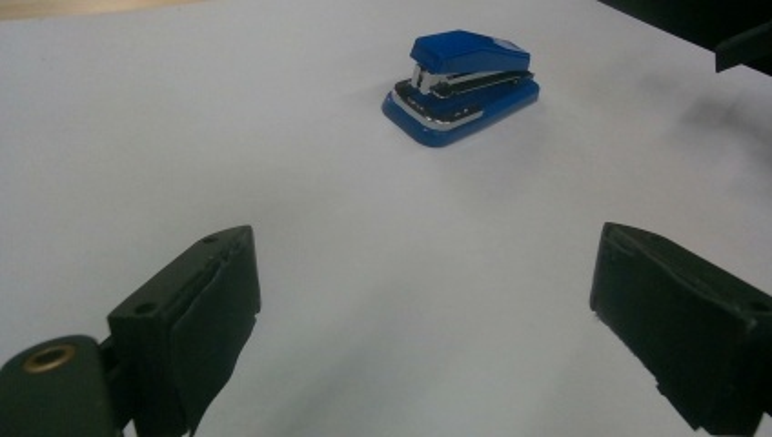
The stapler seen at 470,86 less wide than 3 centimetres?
nope
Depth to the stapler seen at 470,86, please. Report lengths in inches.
10.6 inches
